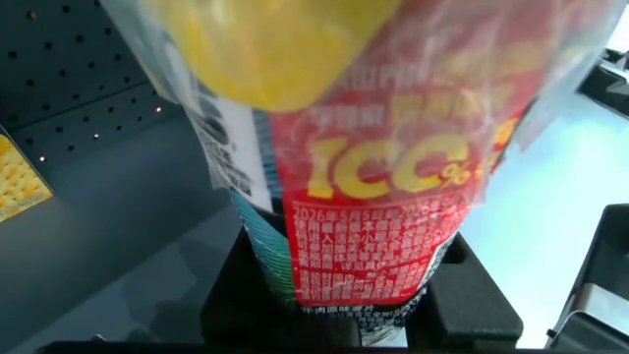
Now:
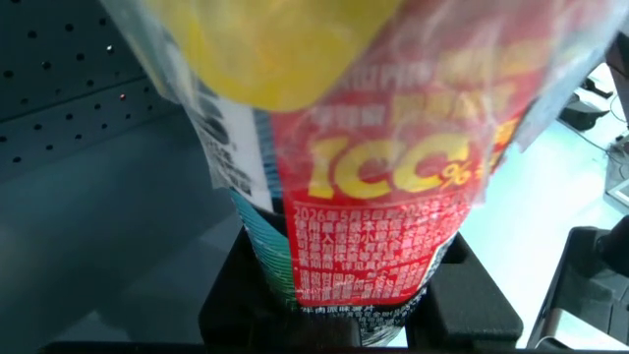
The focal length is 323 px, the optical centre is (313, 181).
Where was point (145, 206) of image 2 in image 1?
[157, 196]
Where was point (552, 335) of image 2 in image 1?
[583, 310]
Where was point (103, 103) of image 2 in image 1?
[115, 106]
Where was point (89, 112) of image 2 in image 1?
[104, 114]
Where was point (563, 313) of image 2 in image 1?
[595, 288]
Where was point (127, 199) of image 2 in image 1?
[140, 190]
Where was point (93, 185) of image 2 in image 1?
[110, 180]
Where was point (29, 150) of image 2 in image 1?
[54, 152]
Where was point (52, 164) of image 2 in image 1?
[74, 164]
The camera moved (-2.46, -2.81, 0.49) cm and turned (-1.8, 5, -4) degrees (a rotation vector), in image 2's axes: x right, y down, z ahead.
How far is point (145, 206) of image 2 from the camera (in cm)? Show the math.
Same point in image 1: (157, 196)
Lens distortion: small
Without the rotation = (157, 196) rotated by (1.8, -5, 4) degrees = (120, 174)
Parallax in y = 174 - 206 = -32 px
Pixels from centre = 174 - 181 = -7 px
Depth = (focal length * move down - pixels from centre * move ahead) / parallax = (323 * (-2.81) - (-7) * 0.49) / (-32) = (-907.63 - (-3.43)) / (-32) = -904.2 / (-32) = 28.3 cm
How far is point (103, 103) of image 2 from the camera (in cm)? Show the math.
Same point in image 1: (115, 106)
Lens distortion: small
Without the rotation = (115, 106) rotated by (1.8, -5, 4) degrees = (79, 75)
Parallax in y = 75 - 103 = -28 px
Pixels from centre = 75 - 181 = -106 px
Depth = (focal length * move down - pixels from centre * move ahead) / parallax = (323 * (-2.81) - (-106) * 0.49) / (-28) = (-907.63 - (-51.94)) / (-28) = -855.69 / (-28) = 30.6 cm
